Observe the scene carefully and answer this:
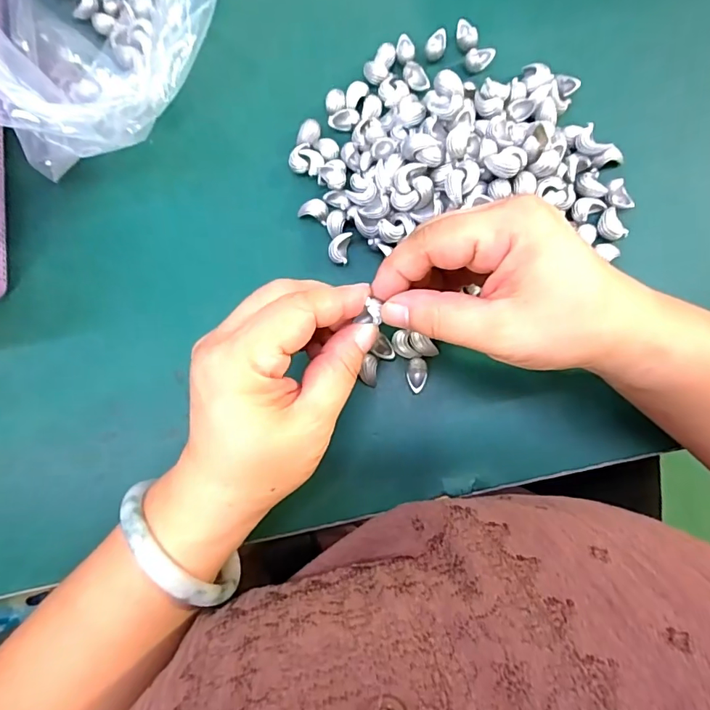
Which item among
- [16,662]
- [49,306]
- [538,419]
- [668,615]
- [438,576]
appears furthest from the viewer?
[49,306]

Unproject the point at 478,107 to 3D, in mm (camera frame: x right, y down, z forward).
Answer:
(74, -150, 279)

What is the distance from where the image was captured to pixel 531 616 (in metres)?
0.152

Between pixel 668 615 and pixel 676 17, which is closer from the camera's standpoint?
pixel 668 615

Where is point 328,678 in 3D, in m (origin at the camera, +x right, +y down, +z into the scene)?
(-0.009, 0.109, 0.155)

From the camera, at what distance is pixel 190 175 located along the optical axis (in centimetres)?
31.2

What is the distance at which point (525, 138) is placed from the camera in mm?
259

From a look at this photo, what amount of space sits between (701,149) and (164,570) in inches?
14.97

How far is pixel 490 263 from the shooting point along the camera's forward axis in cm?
18.8

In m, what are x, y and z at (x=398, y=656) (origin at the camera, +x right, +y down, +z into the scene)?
(0.015, 0.102, 0.156)

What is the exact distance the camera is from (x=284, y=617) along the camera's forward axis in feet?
0.592

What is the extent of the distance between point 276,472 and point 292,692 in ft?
0.244

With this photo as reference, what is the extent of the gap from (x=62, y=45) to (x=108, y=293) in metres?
0.178

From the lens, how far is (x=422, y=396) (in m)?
0.279

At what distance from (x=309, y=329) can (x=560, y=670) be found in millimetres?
143

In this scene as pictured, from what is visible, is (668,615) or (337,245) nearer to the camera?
(668,615)

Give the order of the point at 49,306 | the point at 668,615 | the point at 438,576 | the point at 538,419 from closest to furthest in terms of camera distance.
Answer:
the point at 668,615, the point at 438,576, the point at 538,419, the point at 49,306

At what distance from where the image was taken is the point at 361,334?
213 millimetres

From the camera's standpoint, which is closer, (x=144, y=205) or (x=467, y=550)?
(x=467, y=550)

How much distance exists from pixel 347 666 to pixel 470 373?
0.168 m

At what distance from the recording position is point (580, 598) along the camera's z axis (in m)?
0.154

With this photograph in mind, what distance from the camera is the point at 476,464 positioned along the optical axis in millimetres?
271

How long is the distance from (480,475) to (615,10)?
0.310m
